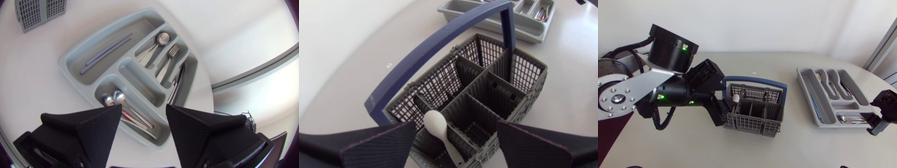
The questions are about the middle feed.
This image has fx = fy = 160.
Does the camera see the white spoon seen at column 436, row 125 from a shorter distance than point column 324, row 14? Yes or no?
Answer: Yes.
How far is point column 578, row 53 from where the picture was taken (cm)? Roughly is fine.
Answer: 34 cm.
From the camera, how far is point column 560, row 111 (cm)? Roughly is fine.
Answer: 28 cm.
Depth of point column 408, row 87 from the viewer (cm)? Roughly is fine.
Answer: 26 cm.
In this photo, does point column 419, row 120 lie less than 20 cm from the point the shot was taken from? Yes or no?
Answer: No.
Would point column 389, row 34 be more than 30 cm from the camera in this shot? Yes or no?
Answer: Yes.
